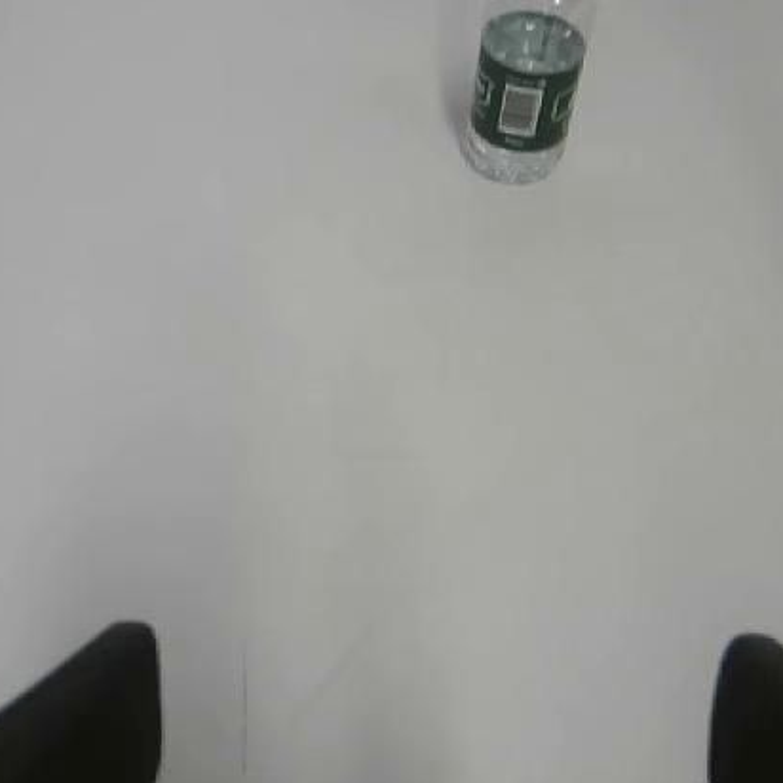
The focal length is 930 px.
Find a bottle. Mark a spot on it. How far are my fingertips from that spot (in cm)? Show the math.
Where the fingertips would meet: at (447, 671), depth ~ 12.0 cm
Bottle: at (533, 38), depth ~ 49.8 cm
Ahead = object depth - fingertip depth = 49.8 - 12.0 = 37.8 cm
Right of the fingertips ~ 5.3 cm
Down from the fingertips ~ -23.6 cm
Distance = sqrt(ahead**2 + right**2 + down**2) = sqrt(37.8**2 + 5.3**2 + (-23.6)**2) = 44.9 cm
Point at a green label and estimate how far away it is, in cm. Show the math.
Pixel: (519, 109)
Edges: (475, 96), (570, 111)
Span in pixels = sqrt((570 - 475)**2 + (111 - 96)**2) = 96 px
True span ~ 5.5 cm
Depth = focal length * true span / span in pixels = 930 * 5.5 / 96 = 53.3 cm
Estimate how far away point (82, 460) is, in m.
0.421
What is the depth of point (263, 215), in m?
0.526
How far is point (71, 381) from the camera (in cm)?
44.8
